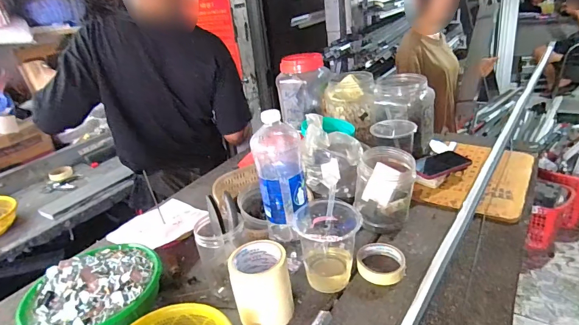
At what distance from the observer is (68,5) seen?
1.805 meters

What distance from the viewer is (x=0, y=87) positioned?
72.88 inches

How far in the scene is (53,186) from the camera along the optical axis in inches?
65.52

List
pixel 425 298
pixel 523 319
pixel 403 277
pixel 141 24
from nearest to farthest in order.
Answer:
pixel 425 298 < pixel 403 277 < pixel 141 24 < pixel 523 319

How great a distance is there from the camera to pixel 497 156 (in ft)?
3.492

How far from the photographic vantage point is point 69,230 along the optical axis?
148.7cm

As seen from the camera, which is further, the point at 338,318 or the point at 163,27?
the point at 163,27

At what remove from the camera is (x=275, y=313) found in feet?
2.032

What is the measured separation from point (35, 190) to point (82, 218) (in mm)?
359

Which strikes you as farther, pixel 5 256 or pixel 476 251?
pixel 5 256

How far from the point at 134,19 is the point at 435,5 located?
1.311m

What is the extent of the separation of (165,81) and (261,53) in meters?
1.044

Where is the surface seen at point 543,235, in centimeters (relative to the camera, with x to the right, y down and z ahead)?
(159.5, 45.8, 241.2)

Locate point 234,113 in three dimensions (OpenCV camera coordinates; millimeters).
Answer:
(-211, -187, 1465)

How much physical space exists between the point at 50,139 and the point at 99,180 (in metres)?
0.465

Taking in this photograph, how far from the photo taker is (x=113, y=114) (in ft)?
4.066

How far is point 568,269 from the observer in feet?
7.761

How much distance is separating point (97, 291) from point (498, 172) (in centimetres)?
98.5

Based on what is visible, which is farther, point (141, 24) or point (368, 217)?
point (141, 24)

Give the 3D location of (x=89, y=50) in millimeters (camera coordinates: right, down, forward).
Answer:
(-602, -338, 1153)

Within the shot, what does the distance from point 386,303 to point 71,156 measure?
1.745m

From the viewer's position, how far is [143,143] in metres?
1.303

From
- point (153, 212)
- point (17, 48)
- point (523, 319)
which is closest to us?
point (153, 212)
